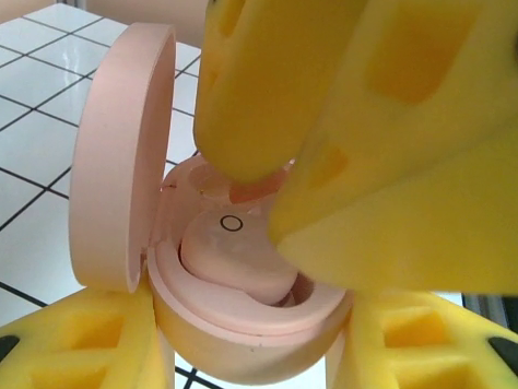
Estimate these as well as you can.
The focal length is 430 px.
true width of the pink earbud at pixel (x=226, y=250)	2.1 centimetres
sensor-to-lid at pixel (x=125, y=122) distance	6.3 centimetres
